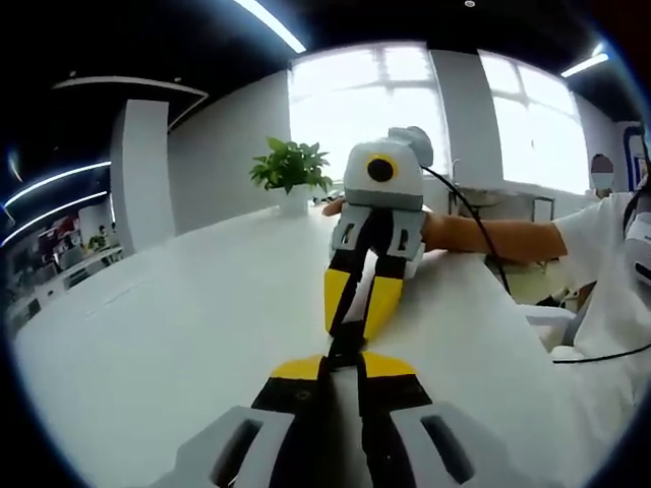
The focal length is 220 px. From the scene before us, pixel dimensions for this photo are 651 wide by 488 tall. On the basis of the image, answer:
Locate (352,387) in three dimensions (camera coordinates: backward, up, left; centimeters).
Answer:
(-9.5, -6.8, -0.9)

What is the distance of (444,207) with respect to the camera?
188.3 cm

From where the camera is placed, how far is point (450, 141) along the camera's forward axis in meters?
1.654

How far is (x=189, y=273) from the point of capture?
0.289 metres

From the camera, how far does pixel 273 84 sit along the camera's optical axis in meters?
1.935

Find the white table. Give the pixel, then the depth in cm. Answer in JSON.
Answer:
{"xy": [172, 325], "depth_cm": 15.1}

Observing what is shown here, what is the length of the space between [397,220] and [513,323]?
135mm

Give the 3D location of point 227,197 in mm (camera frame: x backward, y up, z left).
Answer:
(-2446, 736, 1365)

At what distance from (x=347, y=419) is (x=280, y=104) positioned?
2.752 meters

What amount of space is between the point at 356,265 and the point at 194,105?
353.0 cm

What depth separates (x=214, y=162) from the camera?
2.323 m

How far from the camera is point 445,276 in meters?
0.205

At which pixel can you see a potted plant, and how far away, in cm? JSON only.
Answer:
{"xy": [292, 168], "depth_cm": 84.4}

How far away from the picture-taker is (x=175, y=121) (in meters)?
2.127

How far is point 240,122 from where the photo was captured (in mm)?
2129

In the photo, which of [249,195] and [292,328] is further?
[249,195]

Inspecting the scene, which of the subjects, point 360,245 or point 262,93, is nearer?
point 360,245

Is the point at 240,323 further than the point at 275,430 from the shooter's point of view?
Yes

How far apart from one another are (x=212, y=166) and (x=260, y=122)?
876 mm

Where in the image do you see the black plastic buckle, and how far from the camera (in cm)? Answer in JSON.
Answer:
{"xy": [346, 341], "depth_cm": 12.9}

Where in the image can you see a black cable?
(489, 244)
